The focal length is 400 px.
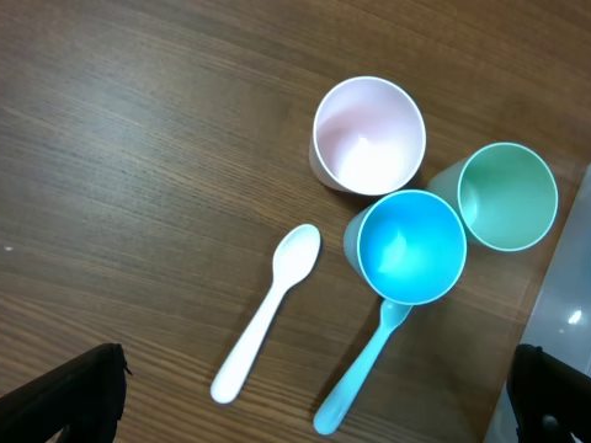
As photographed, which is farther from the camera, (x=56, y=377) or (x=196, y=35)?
(x=196, y=35)

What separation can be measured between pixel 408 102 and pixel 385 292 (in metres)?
0.128

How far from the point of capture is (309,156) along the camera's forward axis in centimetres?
33.8

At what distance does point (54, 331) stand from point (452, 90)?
387 mm

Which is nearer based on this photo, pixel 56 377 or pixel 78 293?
pixel 56 377

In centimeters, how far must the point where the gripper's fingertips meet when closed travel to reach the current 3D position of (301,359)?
25.2

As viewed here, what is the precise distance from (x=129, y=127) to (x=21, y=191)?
0.093 m

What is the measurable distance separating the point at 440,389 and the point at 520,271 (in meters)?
0.131

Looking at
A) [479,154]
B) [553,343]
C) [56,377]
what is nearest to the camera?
[56,377]

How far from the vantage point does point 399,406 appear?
342mm

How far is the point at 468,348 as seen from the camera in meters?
0.349

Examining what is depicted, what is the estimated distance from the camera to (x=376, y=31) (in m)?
0.348

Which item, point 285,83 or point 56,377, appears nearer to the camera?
point 56,377

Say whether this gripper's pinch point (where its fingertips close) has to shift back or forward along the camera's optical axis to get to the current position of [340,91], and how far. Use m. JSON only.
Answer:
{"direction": "forward", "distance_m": 0.170}

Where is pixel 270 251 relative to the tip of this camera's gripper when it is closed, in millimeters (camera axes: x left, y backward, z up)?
(25, -238, 9)

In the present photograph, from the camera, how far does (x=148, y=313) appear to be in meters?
0.322

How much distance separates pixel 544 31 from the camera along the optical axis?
0.366 metres

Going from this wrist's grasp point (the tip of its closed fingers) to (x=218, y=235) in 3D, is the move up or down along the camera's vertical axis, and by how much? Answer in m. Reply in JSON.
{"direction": "up", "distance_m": 0.022}

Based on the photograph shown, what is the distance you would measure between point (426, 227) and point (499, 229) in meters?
0.073

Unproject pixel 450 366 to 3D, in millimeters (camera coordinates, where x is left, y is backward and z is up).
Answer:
(-138, -347, -129)

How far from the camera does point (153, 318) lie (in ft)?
1.057

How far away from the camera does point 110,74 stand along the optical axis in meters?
0.324

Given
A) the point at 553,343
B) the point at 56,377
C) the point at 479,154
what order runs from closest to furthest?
1. the point at 56,377
2. the point at 479,154
3. the point at 553,343

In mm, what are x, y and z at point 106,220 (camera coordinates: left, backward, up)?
(147, -320, 0)

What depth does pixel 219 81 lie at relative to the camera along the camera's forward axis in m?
0.332

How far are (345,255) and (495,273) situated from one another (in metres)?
0.142

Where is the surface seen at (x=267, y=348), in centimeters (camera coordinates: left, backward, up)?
(2.2, -33.1, -10.5)
